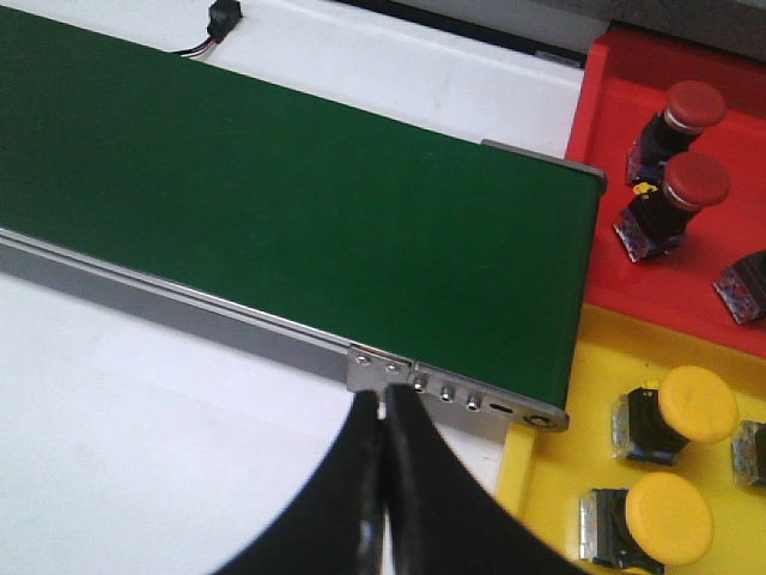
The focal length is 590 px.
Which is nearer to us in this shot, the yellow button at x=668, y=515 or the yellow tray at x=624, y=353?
the yellow button
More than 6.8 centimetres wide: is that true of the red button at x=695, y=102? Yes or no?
no
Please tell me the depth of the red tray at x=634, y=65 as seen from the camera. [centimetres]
48 centimetres
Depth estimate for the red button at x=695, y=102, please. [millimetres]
378 millimetres
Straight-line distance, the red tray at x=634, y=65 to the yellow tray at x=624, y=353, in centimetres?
25 centimetres
